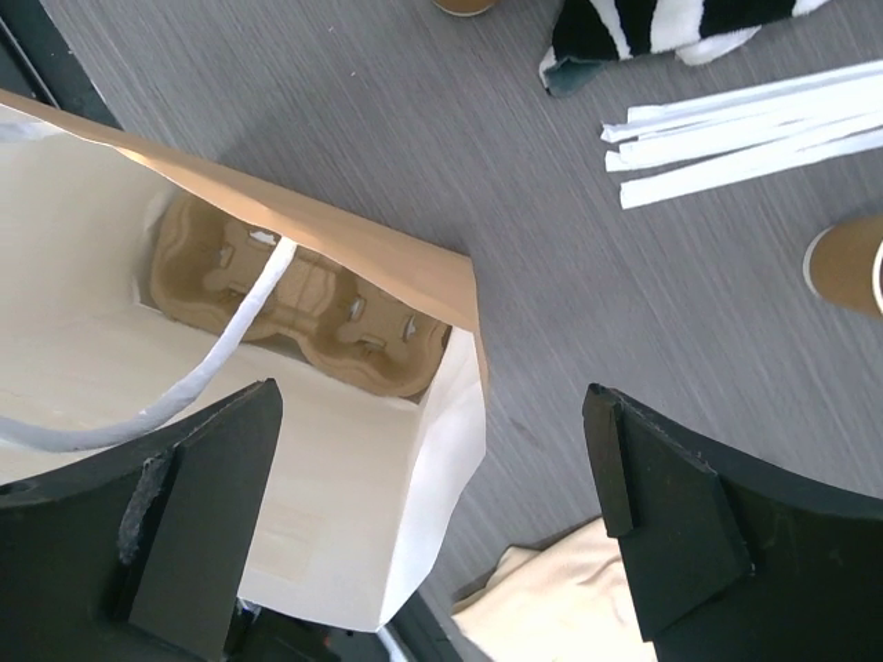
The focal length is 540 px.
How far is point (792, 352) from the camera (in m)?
0.431
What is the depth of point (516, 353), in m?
0.433
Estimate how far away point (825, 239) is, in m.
0.398
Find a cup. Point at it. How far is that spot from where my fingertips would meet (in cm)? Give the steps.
Where the fingertips would meet: at (433, 395), depth: about 14.9 cm
Cup: at (845, 258), depth: about 36.7 cm
Forward = object depth - fingertip depth = 36.7 - 14.9 = 21.8 cm
Right of the fingertips: about 27.9 cm
Down from the fingertips: about -6.7 cm
Total distance = sqrt(forward^2 + right^2 + down^2) = sqrt(21.8^2 + 27.9^2 + (-6.7)^2) = 36.0 cm
